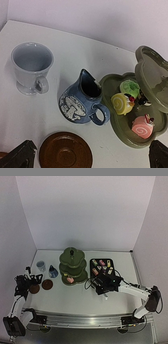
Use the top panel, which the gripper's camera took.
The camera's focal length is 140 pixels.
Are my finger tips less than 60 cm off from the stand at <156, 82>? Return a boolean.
true
